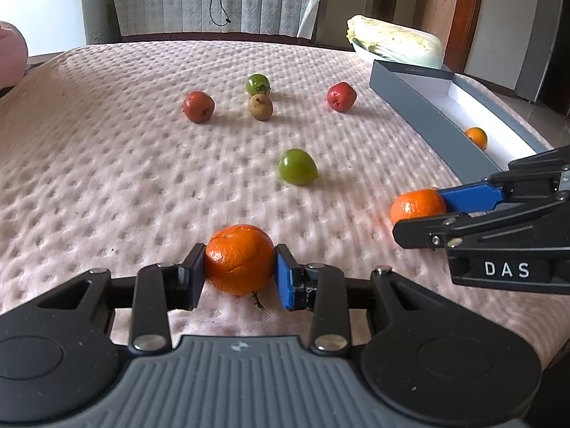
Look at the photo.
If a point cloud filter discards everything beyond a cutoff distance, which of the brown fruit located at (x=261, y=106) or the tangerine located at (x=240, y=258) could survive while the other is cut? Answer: the tangerine
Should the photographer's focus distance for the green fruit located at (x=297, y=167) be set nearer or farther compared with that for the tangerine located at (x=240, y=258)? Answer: farther
